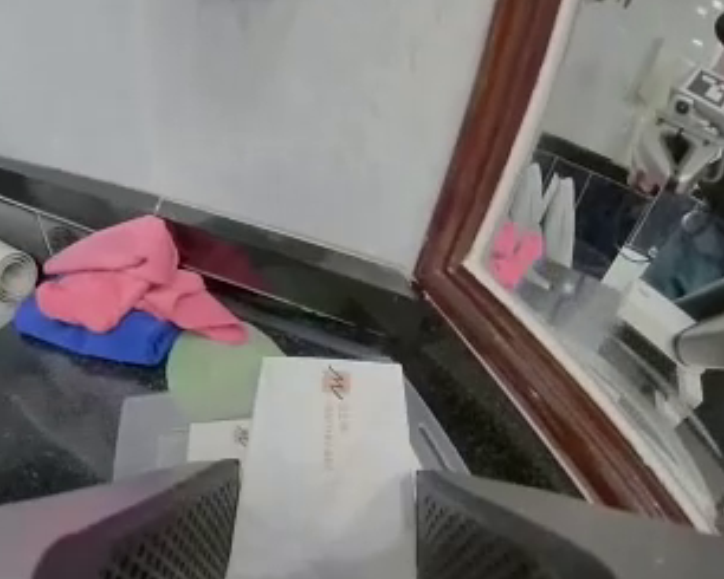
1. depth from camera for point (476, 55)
162 millimetres
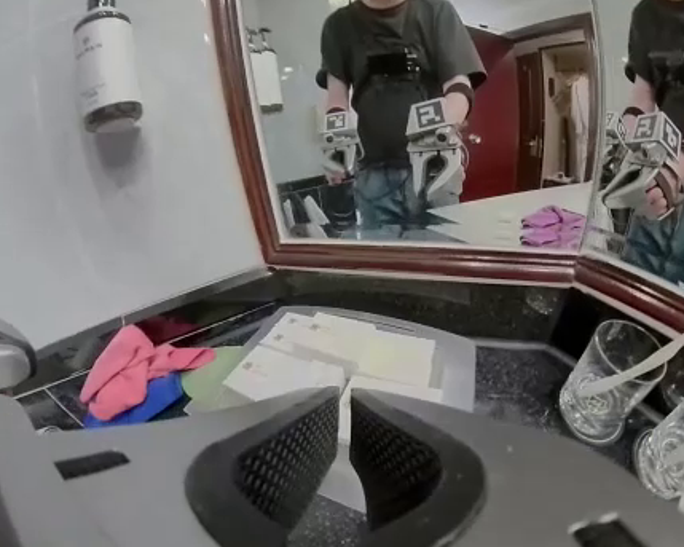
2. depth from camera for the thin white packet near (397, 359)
226 millimetres
